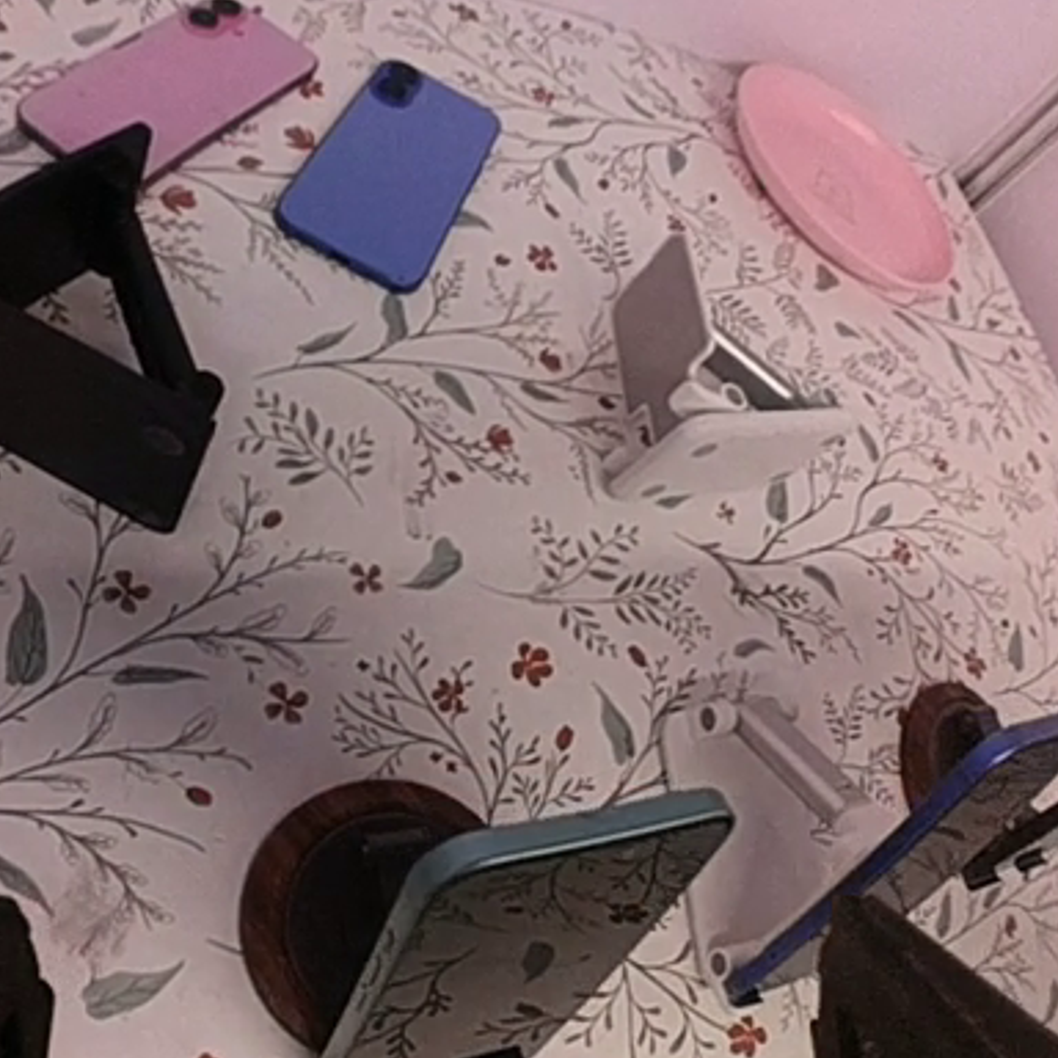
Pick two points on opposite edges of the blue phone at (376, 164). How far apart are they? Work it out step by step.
Actual span ≈ 7.0 cm
Edge pixels: (326, 137), (459, 209)
Apparent span = sqrt((459 - 326)^2 + (209 - 137)^2) = 151 px
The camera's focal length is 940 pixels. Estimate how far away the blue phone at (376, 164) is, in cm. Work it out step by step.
Distance = focal length * actual span / apparent span = 940 * 7.0 / 151 = 43.6 cm
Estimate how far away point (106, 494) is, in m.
0.293
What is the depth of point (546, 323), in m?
0.417
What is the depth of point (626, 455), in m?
0.381
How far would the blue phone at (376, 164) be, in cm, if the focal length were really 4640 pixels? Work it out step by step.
Distance = focal length * actual span / apparent span = 4640 * 7.0 / 151 = 215.1 cm
